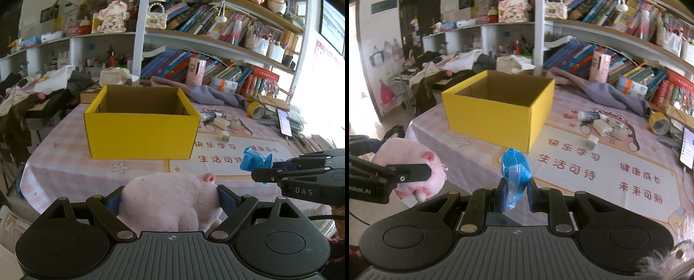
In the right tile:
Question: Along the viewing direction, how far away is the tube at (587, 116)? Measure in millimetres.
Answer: 458 millimetres

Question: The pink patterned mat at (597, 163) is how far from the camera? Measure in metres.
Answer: 0.34 metres

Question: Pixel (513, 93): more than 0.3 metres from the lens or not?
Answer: yes

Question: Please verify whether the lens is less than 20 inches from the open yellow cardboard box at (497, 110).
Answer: yes

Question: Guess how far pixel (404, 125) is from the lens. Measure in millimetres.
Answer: 1714 millimetres

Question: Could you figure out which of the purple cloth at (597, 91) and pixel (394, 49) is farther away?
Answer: pixel (394, 49)

